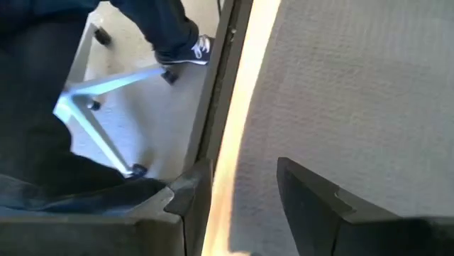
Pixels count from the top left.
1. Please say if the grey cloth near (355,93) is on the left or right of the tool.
right
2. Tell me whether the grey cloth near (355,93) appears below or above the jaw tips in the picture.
above
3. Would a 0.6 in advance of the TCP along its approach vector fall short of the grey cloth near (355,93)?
yes
